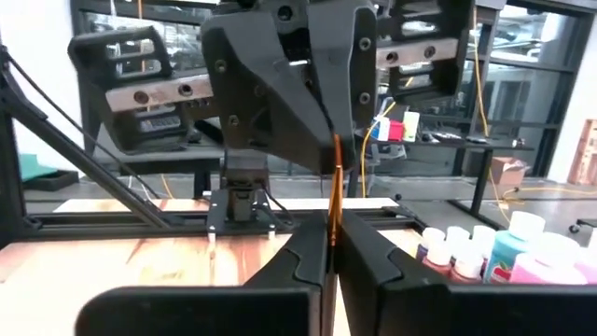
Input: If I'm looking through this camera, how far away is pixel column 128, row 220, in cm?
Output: 54.9 cm
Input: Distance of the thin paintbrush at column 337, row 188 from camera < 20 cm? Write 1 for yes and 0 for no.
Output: 1
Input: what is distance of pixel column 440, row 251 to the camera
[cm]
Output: 37.2 cm
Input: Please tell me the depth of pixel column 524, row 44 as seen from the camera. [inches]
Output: 160.6 in
